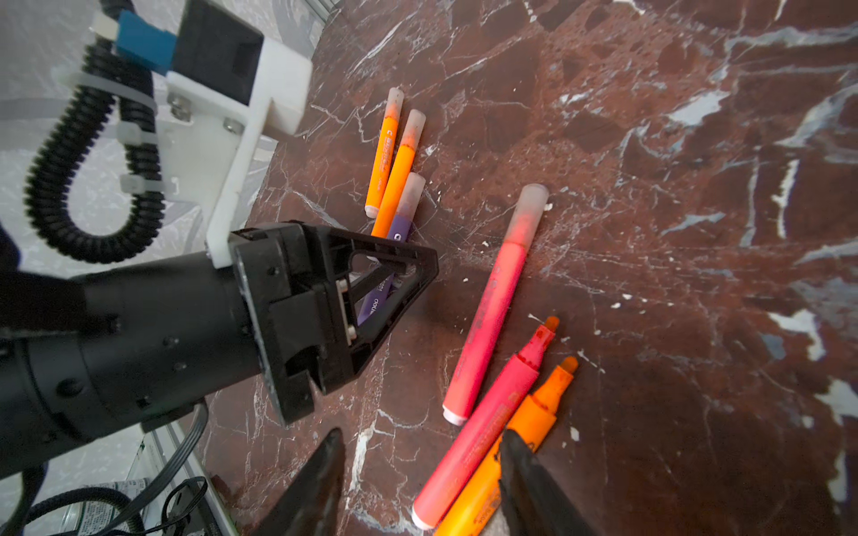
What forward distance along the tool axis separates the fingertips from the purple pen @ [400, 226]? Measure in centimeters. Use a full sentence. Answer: The along-axis distance from the fingertips to the purple pen @ [400, 226] works out to 16.7 centimeters.
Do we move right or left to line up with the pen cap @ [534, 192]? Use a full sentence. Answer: Relative to the end effector, the pen cap @ [534, 192] falls on the right.
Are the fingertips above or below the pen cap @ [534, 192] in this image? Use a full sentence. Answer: In the image, the fingertips are below the pen cap @ [534, 192].
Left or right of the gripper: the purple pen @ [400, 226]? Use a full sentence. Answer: Relative to the end effector, the purple pen @ [400, 226] falls on the left.
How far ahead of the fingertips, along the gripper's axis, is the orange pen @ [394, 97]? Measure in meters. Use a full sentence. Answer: The forward offset of the orange pen @ [394, 97] from the gripper's fingertips along the approach axis is 0.287 meters.
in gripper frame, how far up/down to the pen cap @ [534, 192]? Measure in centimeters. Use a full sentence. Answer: The TCP, moving up or down in the tool frame to center on the pen cap @ [534, 192], needs to go 4.5 centimeters up.
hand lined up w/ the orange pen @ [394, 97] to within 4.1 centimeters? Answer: nope
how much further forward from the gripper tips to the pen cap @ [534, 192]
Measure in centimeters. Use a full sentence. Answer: Only counting the approach direction, the pen cap @ [534, 192] is forward of the fingertip plane by 11.8 centimeters.
